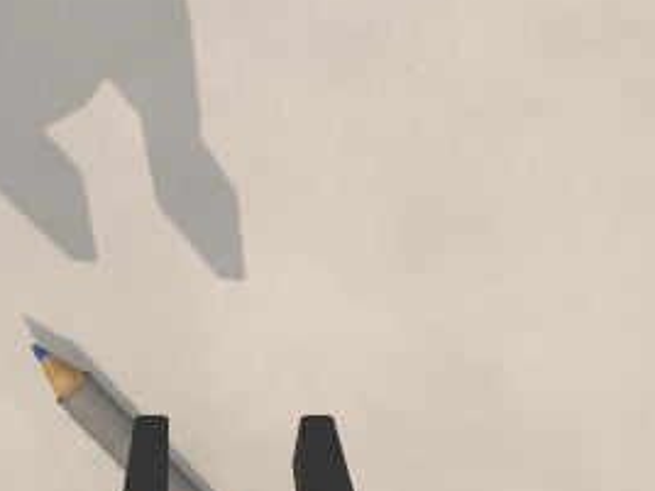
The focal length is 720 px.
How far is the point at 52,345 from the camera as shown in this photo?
163mm

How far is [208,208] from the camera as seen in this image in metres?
0.155

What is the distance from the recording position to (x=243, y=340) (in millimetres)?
167

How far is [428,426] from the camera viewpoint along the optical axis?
180mm

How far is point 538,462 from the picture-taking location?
0.186m

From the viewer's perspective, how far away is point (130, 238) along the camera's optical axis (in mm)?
155

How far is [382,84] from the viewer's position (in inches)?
5.83

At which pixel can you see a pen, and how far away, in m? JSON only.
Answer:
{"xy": [184, 489], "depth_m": 0.172}

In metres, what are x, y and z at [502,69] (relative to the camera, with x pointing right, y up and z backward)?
(0.034, 0.035, -0.149)

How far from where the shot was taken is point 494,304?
16.9 centimetres
